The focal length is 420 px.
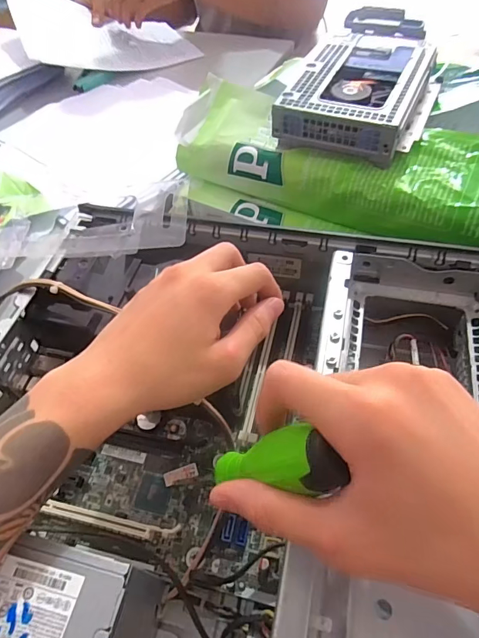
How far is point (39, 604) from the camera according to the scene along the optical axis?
19.6 centimetres

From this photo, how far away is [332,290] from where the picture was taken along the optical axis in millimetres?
311

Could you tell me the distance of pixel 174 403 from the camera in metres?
0.230

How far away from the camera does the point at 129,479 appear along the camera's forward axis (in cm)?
31.6

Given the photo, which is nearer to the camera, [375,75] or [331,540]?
[331,540]

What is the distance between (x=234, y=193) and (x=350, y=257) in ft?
0.566

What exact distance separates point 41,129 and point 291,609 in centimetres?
71.9

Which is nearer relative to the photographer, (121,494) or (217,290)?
(217,290)

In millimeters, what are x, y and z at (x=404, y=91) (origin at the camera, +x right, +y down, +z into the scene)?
(148, -205, 376)

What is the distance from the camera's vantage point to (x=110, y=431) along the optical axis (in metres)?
0.214

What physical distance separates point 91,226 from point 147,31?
2.553 ft

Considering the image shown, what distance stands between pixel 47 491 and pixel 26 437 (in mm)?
29

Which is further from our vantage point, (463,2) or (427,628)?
(463,2)

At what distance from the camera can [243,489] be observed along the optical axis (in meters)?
0.185

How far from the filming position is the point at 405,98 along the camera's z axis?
0.370 m

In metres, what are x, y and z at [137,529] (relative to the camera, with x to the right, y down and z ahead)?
(-0.070, 0.144, 0.287)

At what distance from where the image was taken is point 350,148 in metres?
0.374

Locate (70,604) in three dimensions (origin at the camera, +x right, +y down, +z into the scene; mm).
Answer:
(-79, 134, 196)

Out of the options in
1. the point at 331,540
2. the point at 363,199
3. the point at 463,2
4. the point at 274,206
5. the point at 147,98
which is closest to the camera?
the point at 331,540

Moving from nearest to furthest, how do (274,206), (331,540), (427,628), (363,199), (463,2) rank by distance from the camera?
(331,540)
(427,628)
(363,199)
(274,206)
(463,2)

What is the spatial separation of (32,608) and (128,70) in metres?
0.841

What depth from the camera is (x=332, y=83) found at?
0.407 metres

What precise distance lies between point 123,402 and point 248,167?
0.953 feet
